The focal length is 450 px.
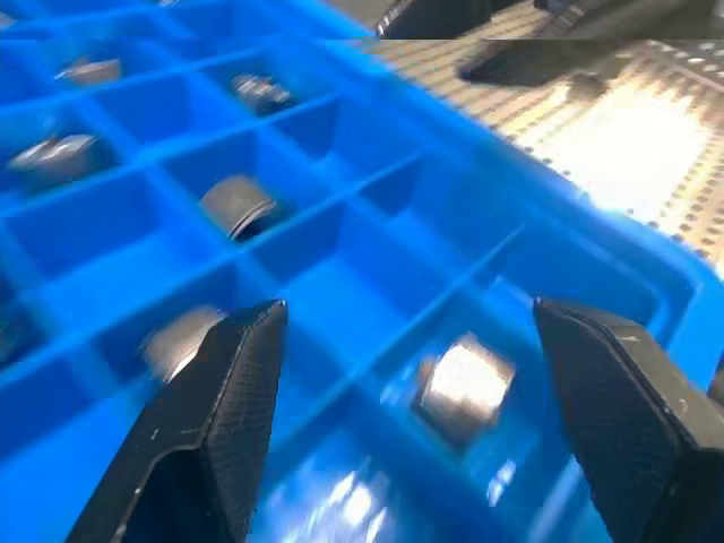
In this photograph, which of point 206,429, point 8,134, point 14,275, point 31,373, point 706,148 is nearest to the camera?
point 206,429

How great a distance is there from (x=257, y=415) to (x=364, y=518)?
0.073m

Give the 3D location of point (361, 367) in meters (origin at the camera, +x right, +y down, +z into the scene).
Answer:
(0.000, 0.027, 0.129)

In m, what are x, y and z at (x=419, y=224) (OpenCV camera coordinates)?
(0.028, -0.025, 0.216)

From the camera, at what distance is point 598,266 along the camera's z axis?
17.4 centimetres

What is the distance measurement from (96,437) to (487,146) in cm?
17.3

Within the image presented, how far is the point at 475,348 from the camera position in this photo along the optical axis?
0.150 m

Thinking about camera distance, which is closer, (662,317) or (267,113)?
(662,317)

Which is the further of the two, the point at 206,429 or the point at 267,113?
the point at 267,113

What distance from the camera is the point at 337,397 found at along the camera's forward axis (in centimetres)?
12.7

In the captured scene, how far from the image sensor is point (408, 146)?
206 mm

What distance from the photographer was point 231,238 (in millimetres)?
162

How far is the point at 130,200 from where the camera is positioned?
0.170 meters

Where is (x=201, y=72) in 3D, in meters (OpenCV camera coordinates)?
(-0.080, -0.101, 0.219)

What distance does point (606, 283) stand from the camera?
0.174 meters

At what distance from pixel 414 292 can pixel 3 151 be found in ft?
0.570

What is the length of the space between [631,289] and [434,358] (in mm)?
81

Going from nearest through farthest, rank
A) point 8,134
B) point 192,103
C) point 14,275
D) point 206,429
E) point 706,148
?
point 206,429
point 14,275
point 8,134
point 192,103
point 706,148

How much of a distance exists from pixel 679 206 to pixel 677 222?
22mm

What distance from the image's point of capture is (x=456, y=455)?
5.51 inches

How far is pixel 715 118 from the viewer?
1.300 ft

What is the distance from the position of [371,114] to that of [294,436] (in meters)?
0.154
